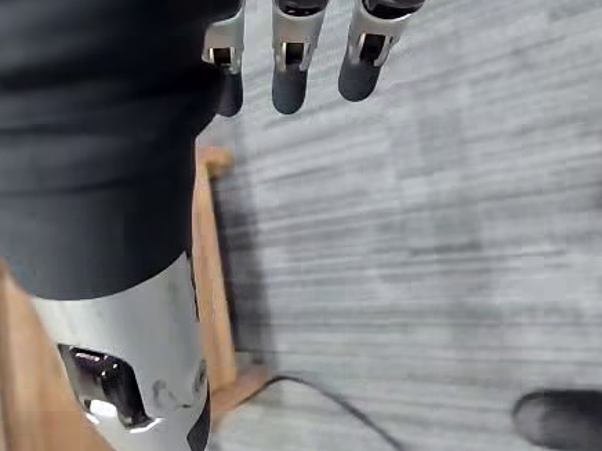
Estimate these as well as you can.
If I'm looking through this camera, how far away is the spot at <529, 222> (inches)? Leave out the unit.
21.4
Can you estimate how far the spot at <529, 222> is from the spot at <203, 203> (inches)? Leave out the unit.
17.6
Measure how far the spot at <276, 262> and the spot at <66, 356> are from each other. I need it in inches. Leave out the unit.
24.3
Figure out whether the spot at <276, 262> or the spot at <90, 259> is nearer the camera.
spot at <90, 259>
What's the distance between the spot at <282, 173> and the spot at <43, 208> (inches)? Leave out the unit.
24.9
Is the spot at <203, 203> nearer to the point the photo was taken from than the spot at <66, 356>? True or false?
false
